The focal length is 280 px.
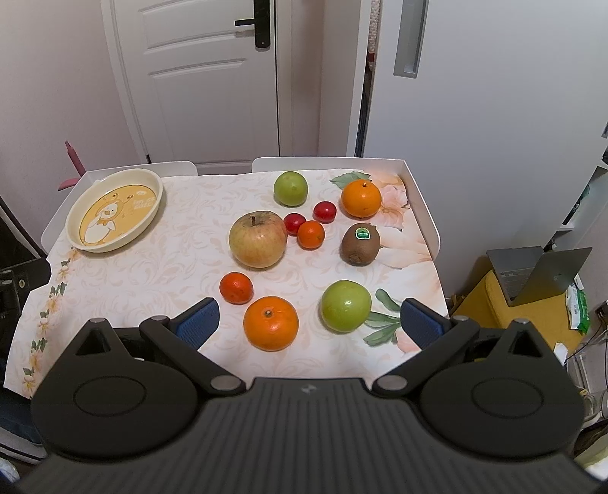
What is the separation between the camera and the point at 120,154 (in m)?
1.189

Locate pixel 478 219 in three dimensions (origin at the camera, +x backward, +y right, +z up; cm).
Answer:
(-72.0, 50.2, 4.2)

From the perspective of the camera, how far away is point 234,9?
87.4 centimetres

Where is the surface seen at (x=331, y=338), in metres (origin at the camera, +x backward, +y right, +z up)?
(-0.299, 0.028, -0.115)

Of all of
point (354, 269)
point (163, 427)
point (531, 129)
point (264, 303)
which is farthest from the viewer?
point (531, 129)

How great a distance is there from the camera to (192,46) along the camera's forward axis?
980 millimetres

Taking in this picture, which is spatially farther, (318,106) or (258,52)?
(318,106)

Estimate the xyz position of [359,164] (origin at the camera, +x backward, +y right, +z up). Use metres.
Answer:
(-0.481, 0.092, 0.122)

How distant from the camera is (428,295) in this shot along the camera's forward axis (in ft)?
1.088

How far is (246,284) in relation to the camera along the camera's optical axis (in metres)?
0.314

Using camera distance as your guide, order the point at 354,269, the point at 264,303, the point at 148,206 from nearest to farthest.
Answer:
the point at 264,303
the point at 354,269
the point at 148,206

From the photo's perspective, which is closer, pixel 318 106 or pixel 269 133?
pixel 318 106

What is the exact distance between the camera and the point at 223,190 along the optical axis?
46.7 cm

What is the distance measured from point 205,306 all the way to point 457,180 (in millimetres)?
663

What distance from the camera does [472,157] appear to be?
1.836ft

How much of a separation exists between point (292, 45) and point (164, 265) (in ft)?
3.544

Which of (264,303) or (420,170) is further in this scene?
(420,170)

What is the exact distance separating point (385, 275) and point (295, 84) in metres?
1.098

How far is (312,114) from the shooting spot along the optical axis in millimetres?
1278

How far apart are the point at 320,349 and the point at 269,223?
155mm

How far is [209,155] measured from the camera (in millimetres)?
1429

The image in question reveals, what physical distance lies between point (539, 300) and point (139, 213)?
42.74 inches

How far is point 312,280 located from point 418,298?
13.7 centimetres
